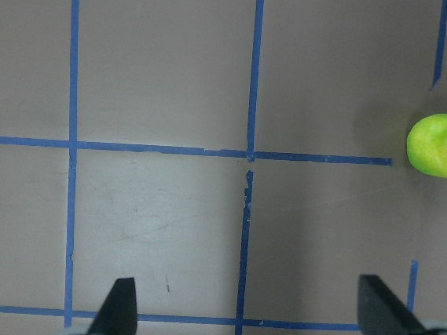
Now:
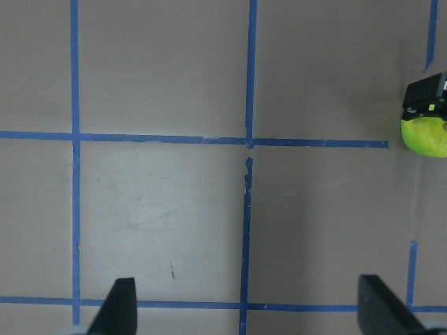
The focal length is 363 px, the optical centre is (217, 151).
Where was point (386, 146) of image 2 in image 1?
[390, 163]
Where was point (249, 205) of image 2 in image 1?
[248, 220]
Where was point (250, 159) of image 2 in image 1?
[250, 173]
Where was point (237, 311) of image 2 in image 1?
[232, 327]
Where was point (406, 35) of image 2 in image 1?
[414, 51]
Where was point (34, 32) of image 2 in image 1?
[33, 36]
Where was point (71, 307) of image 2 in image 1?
[62, 318]
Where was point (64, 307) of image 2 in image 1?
[56, 318]
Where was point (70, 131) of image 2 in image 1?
[67, 138]
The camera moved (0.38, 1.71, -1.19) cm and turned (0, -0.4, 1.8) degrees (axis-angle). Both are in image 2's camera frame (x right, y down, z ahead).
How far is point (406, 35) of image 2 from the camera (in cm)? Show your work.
Same point in image 1: (414, 51)
Lens distortion: small
With the camera's turn undone = (414, 51) rotated by (0, 0.4, -1.8) degrees = (414, 44)
Disparity in y = 44 − 35 = 9 px, too small to triangulate
Depth by eye ≈ 49.0 cm
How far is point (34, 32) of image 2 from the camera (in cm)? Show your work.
Same point in image 1: (33, 36)
Lens distortion: small
With the camera's turn undone = (33, 36) rotated by (0, 0.4, -1.8) degrees = (33, 42)
Disparity in y = 42 − 32 = 10 px
Pixels from centre = 42 − 151 = -109 px
Depth = (focal length × move down − pixels from centre × move ahead) ÷ disparity = (363 × 1.71 − (-109) × (-1.19)) ÷ 10 = (620.73 − 129.71) ÷ 10 = 491.02 ÷ 10 = 49.1 cm
